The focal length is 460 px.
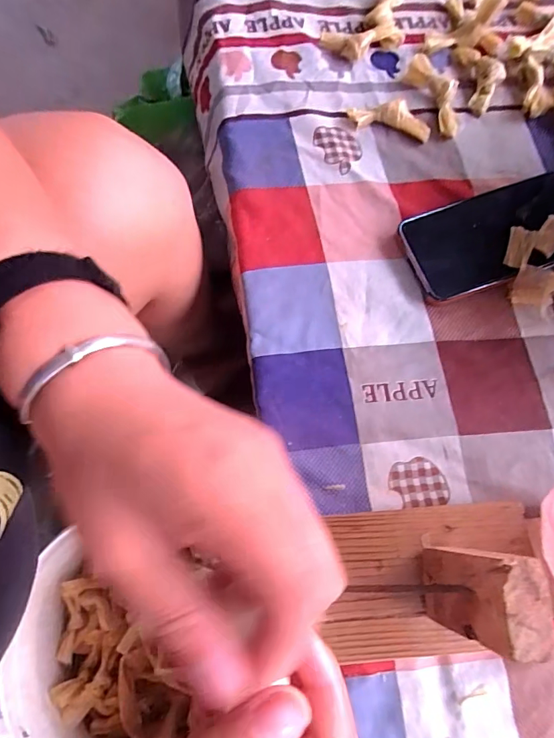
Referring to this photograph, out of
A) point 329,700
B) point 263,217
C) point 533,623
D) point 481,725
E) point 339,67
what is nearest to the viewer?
point 329,700

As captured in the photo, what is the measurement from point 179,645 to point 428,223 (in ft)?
1.191

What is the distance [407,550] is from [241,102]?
418 mm

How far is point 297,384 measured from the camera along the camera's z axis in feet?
1.165

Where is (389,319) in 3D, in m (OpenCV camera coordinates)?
(0.092, -0.039, 0.373)

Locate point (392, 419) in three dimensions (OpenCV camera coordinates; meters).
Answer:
(0.089, 0.039, 0.347)

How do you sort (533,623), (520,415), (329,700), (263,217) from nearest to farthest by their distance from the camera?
1. (329,700)
2. (533,623)
3. (520,415)
4. (263,217)

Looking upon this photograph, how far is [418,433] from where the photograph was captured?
343 mm

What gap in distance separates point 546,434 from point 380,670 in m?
0.210

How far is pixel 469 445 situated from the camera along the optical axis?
339 millimetres

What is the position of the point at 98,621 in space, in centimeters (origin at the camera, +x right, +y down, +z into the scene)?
(-19.0, 27.0, 48.0)

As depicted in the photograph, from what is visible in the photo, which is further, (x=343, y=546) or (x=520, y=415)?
(x=520, y=415)

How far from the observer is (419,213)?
1.295 feet

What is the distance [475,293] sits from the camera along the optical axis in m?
0.374

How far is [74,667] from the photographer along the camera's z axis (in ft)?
1.572

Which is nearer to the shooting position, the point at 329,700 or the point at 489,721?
the point at 329,700

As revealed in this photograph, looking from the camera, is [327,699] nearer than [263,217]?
Yes

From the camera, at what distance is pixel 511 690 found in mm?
289

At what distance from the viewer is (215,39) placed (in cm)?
48.1

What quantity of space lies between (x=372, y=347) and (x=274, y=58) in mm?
312

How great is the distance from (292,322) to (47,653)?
42.3 cm

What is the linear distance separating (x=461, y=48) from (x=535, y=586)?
500mm

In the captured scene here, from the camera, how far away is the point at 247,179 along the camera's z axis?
416 mm
